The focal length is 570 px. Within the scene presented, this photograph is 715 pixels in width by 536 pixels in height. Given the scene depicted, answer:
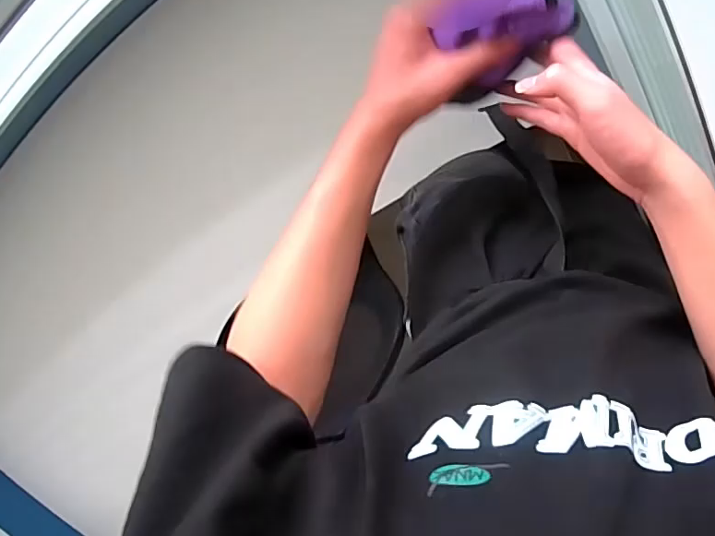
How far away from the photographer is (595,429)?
0.801ft

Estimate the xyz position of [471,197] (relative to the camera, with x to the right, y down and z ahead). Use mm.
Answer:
(102, -65, 505)

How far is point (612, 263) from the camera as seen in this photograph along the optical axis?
1.336 feet

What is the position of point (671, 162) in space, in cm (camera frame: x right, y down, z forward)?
(18.9, -6.9, 30.7)

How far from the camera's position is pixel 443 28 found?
371 millimetres

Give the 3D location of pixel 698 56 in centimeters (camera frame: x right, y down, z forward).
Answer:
(20.6, -14.2, 29.5)

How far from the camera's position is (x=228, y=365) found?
36.6cm

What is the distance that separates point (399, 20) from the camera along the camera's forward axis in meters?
0.38

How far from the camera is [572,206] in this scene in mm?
442

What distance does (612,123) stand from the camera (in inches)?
11.86

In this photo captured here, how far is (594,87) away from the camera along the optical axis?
0.30m

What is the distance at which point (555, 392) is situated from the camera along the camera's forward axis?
26.8 cm
